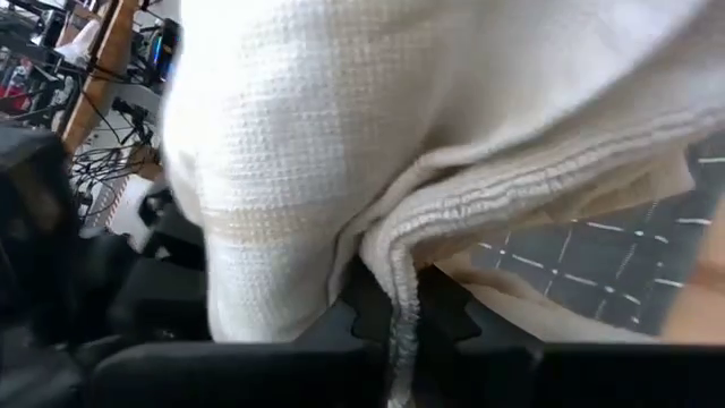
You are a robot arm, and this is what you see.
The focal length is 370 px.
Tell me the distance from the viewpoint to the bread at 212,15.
No bread visible
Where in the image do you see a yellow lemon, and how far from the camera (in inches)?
Yellow lemon not visible
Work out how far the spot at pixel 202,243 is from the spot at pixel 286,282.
3.5 in
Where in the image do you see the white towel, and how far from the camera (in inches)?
397,255, 3.0 in
